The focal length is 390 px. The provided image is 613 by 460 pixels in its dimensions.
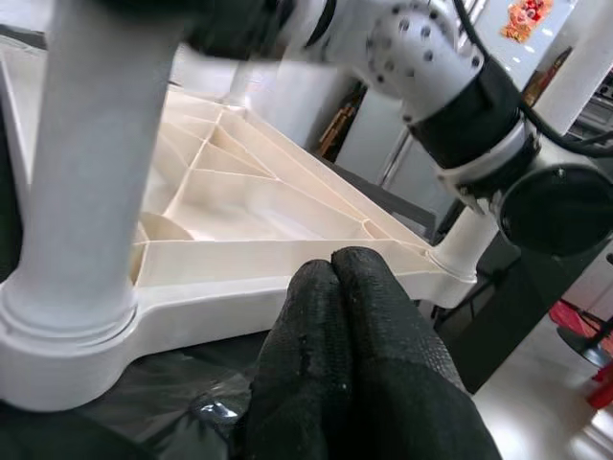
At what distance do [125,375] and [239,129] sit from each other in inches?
16.08

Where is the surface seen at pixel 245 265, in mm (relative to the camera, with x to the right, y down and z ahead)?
(-39, 21, 243)

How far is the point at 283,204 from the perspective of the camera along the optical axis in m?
0.380

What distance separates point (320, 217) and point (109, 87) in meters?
0.262

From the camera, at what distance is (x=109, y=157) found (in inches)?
5.35

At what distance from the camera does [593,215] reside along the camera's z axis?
22.0cm

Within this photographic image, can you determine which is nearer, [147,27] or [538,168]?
[147,27]

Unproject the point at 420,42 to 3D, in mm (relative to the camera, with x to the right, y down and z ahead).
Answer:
(59, -100, 203)

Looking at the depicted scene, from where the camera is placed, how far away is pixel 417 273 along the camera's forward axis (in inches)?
12.75

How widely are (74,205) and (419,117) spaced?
186 mm

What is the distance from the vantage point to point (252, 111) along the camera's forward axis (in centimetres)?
60.1

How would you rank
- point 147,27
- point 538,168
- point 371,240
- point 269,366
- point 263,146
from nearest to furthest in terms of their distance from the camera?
point 269,366 → point 147,27 → point 538,168 → point 371,240 → point 263,146

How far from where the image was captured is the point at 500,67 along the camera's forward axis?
21.5cm

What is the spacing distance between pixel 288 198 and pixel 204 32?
248 mm

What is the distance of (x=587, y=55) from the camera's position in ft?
0.892

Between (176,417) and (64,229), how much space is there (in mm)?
99

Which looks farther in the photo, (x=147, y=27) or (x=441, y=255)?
(x=441, y=255)

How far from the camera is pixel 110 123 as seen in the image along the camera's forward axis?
0.131m

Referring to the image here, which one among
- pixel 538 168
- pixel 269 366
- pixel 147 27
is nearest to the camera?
pixel 269 366

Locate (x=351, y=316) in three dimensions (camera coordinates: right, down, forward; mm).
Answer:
(8, 15, 70)

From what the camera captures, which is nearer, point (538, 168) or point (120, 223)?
point (120, 223)

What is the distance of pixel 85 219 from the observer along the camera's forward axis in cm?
14.3

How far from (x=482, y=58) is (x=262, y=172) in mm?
227
